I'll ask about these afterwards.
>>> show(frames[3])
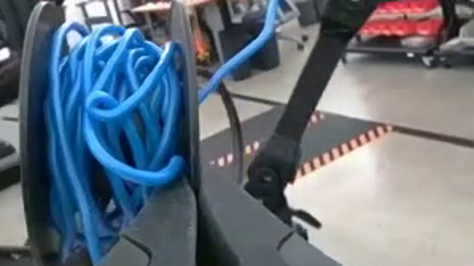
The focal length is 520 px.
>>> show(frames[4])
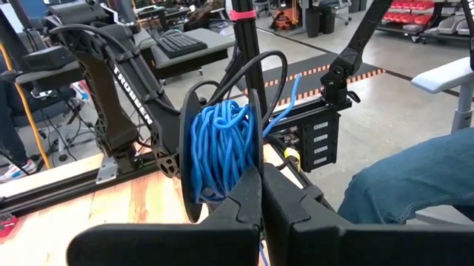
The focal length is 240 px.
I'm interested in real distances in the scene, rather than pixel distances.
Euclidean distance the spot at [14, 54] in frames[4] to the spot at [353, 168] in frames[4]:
1.71 meters
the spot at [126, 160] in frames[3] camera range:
0.11 meters
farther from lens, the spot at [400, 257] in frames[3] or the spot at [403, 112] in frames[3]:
the spot at [403, 112] in frames[3]
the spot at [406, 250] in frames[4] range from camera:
0.03 meters
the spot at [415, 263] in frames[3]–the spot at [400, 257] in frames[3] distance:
0.06 meters
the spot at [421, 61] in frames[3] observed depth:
3.93 meters
